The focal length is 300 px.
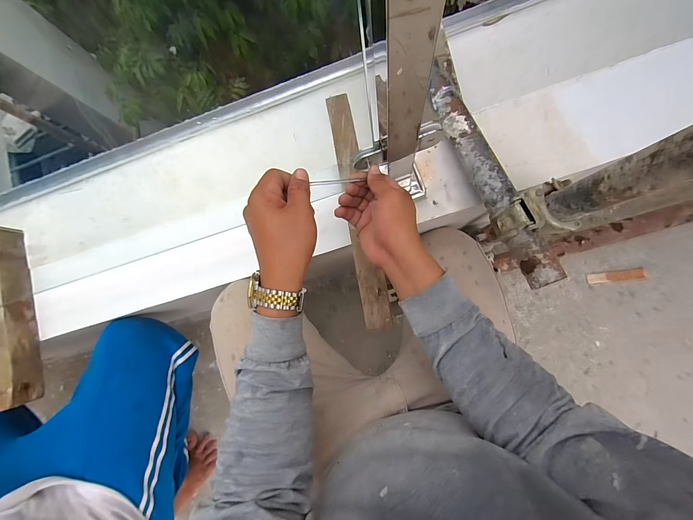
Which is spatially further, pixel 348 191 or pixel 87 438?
pixel 87 438

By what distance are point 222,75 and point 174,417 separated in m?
2.280

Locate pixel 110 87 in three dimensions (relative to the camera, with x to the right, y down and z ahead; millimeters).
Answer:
(-1546, -1132, 1977)

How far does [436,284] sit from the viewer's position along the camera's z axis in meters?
0.338

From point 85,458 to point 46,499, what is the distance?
0.352ft

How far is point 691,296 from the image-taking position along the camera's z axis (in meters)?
0.712

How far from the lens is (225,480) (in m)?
0.284

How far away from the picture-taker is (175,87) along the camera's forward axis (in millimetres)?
1872

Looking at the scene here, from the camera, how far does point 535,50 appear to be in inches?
35.11

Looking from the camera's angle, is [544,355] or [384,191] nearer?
[384,191]

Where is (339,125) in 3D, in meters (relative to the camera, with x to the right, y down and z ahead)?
(-0.011, -0.227, 0.510)

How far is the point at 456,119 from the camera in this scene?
0.488 m

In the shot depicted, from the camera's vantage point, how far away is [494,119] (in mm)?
525

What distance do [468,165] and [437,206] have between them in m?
0.081

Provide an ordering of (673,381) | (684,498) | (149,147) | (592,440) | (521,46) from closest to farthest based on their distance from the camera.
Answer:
(684,498) < (592,440) < (673,381) < (521,46) < (149,147)

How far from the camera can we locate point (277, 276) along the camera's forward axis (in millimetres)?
299

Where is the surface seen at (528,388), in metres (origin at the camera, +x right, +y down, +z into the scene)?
(0.182, 0.128, 0.301)

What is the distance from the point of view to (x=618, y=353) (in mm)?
729

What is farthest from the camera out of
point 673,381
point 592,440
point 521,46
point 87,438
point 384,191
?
point 521,46

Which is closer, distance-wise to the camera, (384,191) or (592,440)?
(592,440)

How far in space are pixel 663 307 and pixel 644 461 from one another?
72.0 centimetres

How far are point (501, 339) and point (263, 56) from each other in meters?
2.537

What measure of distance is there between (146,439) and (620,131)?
98.0cm
